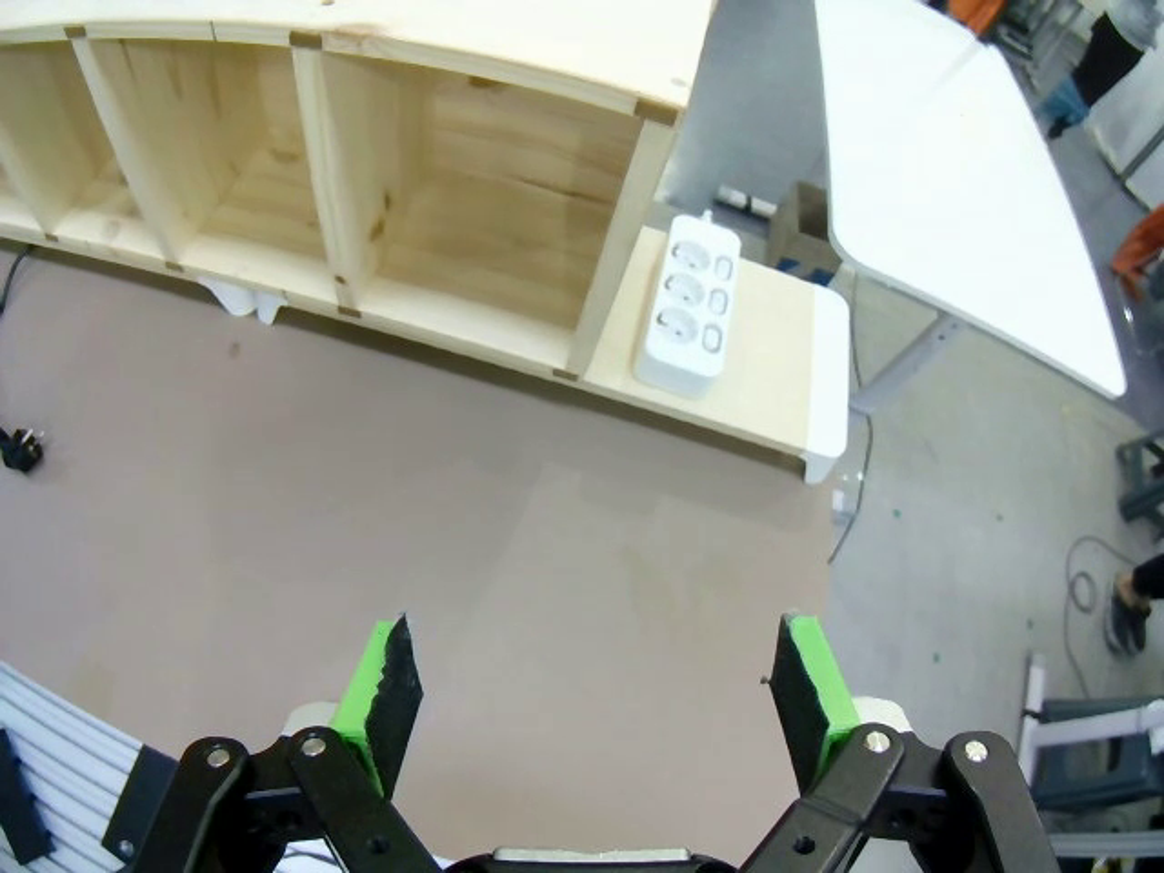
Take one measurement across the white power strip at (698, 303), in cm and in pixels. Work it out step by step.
True span ~ 6.9 cm
Edges: (656, 292), (731, 312)
Apparent span = sqrt((731 - 656)**2 + (312 - 292)**2) = 78 px
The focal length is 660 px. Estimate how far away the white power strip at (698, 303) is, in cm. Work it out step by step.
Distance from the camera = focal length * true span / apparent span = 660 * 6.9 / 78 = 58.4 cm
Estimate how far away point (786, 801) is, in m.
0.489
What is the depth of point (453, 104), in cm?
51.1
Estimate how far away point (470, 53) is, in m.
0.280
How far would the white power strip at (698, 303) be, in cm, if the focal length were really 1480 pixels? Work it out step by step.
Distance from the camera = focal length * true span / apparent span = 1480 * 6.9 / 78 = 130.9 cm
